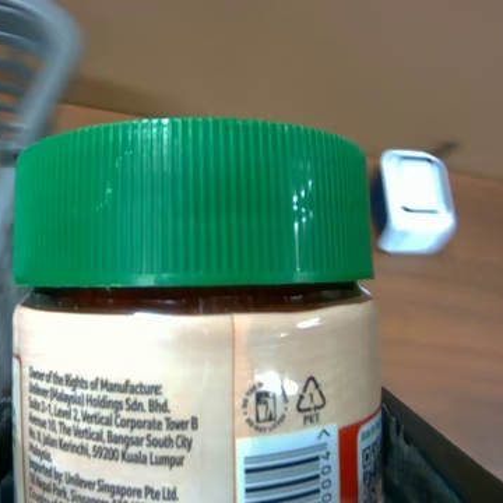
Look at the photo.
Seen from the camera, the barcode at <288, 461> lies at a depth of 6 centimeters.
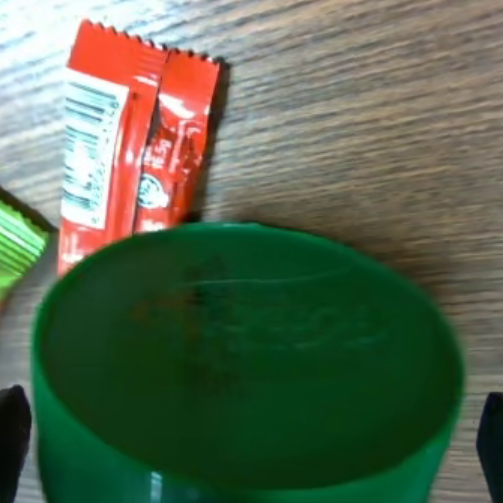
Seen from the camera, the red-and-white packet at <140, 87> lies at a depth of 10 centimeters.
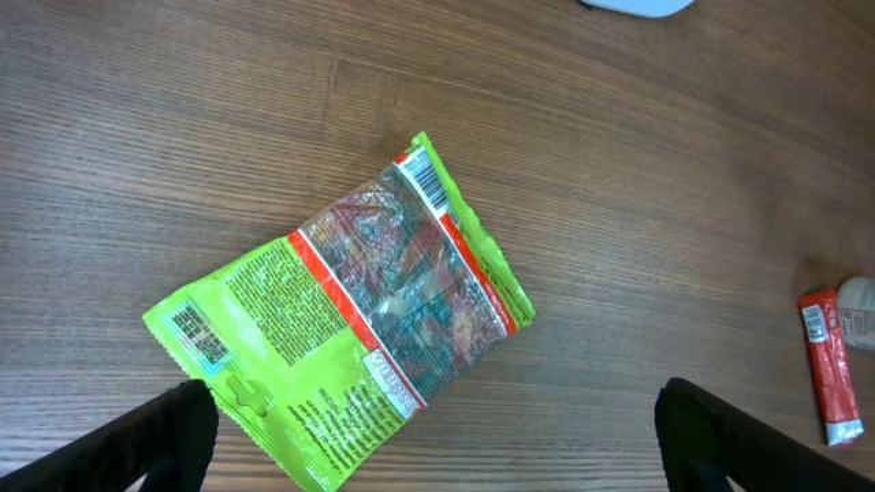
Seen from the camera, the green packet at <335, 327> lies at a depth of 25 centimeters.
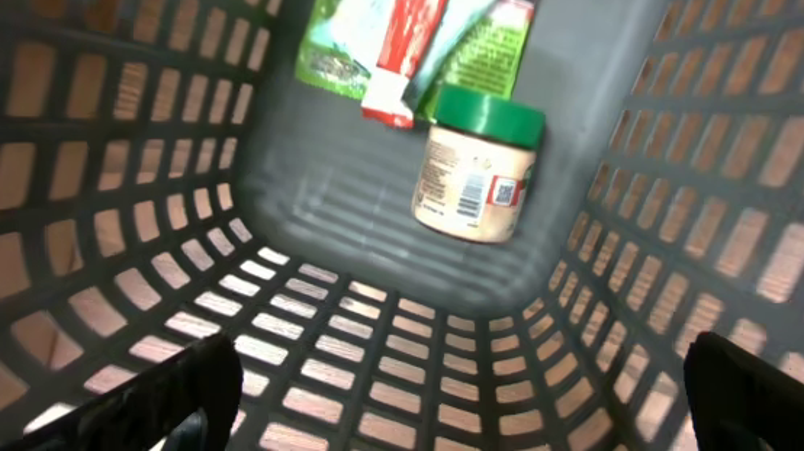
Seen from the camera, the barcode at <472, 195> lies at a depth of 27 centimeters.
